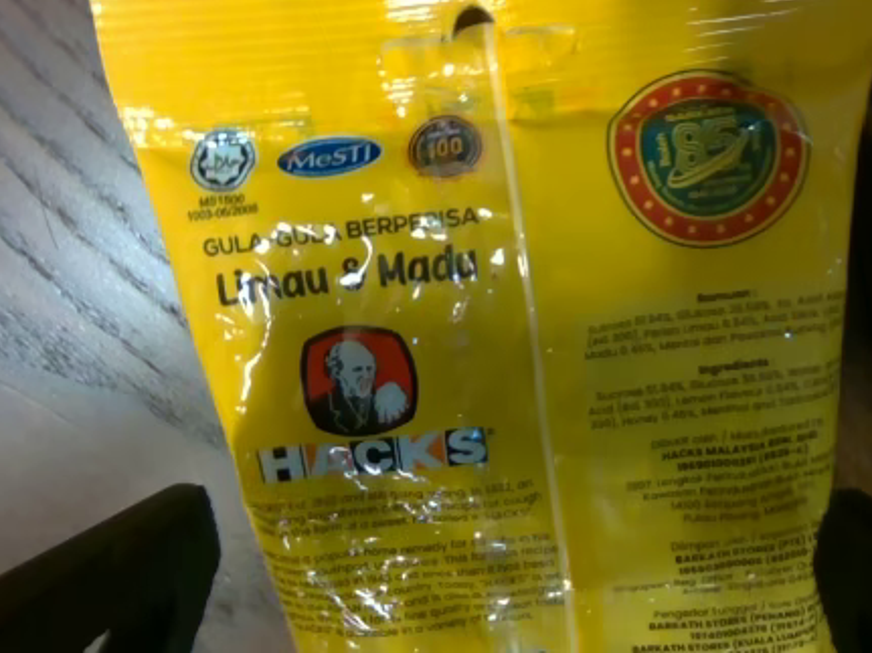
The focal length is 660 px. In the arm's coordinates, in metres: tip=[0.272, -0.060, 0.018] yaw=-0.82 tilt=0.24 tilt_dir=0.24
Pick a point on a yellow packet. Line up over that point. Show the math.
Yellow packet: at (494, 140)
Where the gripper would land: (503, 522)
Offset right in the image ≈ -0.001 m
Offset up in the image ≈ 0.054 m
Image right, in the arm's axes = (cos(yaw), sin(yaw)) = (cos(-0.82), sin(-0.82)) = (0.682, -0.731)
Image up, in the arm's axes = (-sin(yaw), cos(yaw)) = (0.731, 0.682)
Move = offset right · image right + offset up · image up = -0.001 · (0.682, -0.731) + 0.054 · (0.731, 0.682) = (0.039, 0.038) m
Target = tip + move = (0.272, -0.060) + (0.039, 0.038) = (0.311, -0.022) m
Distance to move = √(0.039² + 0.038²) = 0.054 m
Lined up already (within 0.02 m)? 0.054 ≥ 0.02, so no
